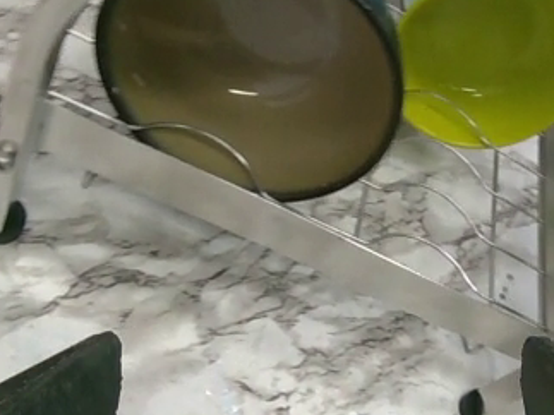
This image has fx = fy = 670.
The z-distance from the camera to the surface at [261, 144] is 0.316 m.
Of the two, the surface at [72, 11] and the surface at [18, 127], the one nearest the camera is the surface at [72, 11].
The surface at [523, 50] appears at a camera distance of 0.389 m.
Comparing the surface at [64, 127] and the surface at [218, 139], the smaller distance from the camera belongs to the surface at [64, 127].
The depth of the surface at [129, 28] is 0.282 m.
